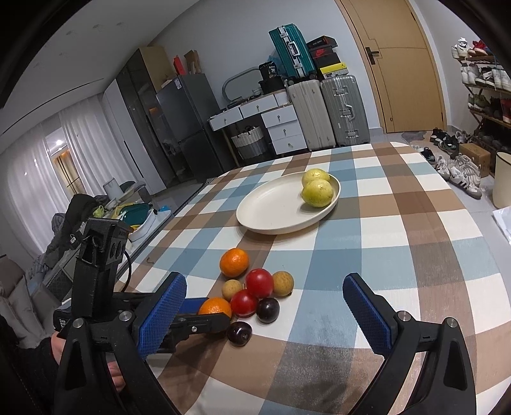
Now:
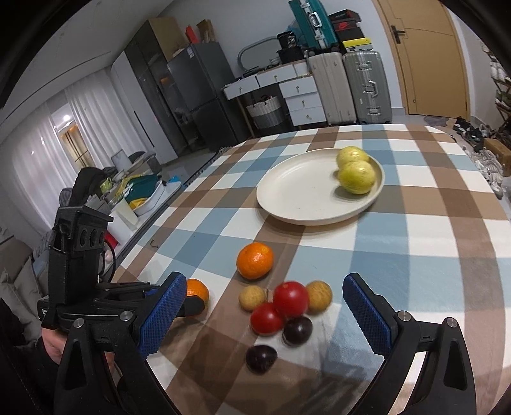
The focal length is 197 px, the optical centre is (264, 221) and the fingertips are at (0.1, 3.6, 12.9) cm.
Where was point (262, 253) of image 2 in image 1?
[239, 255]
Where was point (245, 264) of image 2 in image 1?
[226, 264]
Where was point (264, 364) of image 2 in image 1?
[241, 337]
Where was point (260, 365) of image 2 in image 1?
[238, 339]
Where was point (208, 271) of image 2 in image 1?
[197, 276]
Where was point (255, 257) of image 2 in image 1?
[233, 257]
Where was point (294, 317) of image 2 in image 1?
[263, 297]
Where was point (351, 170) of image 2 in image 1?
[311, 187]
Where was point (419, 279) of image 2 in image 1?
[371, 266]
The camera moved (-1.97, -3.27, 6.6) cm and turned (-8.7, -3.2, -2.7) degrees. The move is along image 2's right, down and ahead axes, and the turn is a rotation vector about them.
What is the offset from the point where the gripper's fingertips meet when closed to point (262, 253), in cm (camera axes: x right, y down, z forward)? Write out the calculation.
Match in image 1: (239, 255)
Lens distortion: small
With the camera's turn undone = (239, 255) rotated by (8.7, 3.2, 2.7) degrees = (250, 224)
Disparity in y = 224 - 253 = -29 px
Pixels from centre = 224 - 221 = 3 px
Depth = (focal length × move down - pixels from centre × move ahead) / disparity = (197 × (-3.27) - 3 × 6.6) / (-29) = (-644.19 - 19.8) / (-29) = -663.99 / (-29) = 22.9 cm
Right of the camera = (x - centre x) × depth / focal length = (262 - 264) × 22.9 / 197 = -0.2 cm
Down from the camera = (y - centre y) × depth / focal length = (253 - 221) × 22.9 / 197 = 3.7 cm
From the fingertips = (right, down, depth) - fingertips = (-0.2, 3.7, 22.9) - (0.1, 3.6, 12.9) = (-0.3, 0.1, 10.0) cm
Would the fingertips close on that exact spot? no
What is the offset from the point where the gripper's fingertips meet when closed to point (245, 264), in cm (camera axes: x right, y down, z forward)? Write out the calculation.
Match in image 1: (226, 264)
Lens distortion: small
With the camera's turn undone = (226, 264) rotated by (8.7, 3.2, 2.7) degrees = (237, 232)
Disparity in y = 232 - 264 = -32 px
Pixels from centre = 232 - 221 = 11 px
Depth = (focal length × move down - pixels from centre × move ahead) / disparity = (197 × (-3.27) - 11 × 6.6) / (-32) = (-644.19 - 72.6) / (-32) = -716.79 / (-32) = 22.4 cm
Right of the camera ≈ -2.2 cm
Down from the camera ≈ 5.1 cm
From the fingertips = (right, down, depth) - fingertips = (-2.2, 5.1, 22.4) - (0.1, 3.6, 12.9) = (-2.3, 1.5, 9.5) cm
Would the fingertips close on that exact spot? no
